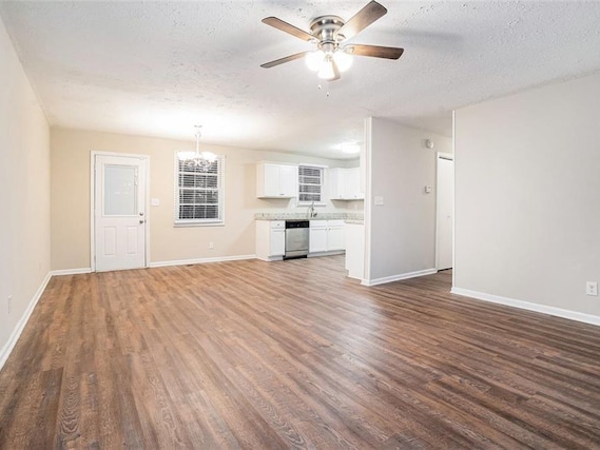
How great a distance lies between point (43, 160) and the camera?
15.5ft

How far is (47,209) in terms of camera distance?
5238 mm

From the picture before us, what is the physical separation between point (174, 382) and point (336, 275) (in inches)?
147

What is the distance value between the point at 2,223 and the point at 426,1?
3351 mm

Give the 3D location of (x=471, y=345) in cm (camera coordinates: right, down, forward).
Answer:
(141, 98, 270)

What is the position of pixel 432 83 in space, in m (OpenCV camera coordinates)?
(1.41, -1.50, 3.51)

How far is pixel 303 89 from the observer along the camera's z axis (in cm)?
372

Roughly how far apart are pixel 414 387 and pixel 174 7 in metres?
2.91

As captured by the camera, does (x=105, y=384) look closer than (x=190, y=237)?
Yes

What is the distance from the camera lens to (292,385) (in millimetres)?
2109

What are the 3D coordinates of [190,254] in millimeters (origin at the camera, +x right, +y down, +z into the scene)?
(-2214, 598, 6830)

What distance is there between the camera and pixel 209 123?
5.27 metres

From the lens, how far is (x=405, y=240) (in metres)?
5.26

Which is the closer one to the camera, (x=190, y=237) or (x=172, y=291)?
(x=172, y=291)

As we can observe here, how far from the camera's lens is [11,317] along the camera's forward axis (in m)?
2.74

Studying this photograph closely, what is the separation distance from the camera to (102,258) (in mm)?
5962

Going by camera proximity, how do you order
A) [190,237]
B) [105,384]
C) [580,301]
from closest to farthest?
[105,384], [580,301], [190,237]

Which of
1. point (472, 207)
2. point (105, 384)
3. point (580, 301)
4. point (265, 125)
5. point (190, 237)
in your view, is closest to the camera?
point (105, 384)

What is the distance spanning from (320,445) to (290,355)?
992 millimetres

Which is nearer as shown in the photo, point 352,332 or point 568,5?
point 568,5

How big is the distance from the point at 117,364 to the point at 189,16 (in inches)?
98.2

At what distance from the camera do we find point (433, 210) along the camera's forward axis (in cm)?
569

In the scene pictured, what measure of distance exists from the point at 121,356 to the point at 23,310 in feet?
5.03
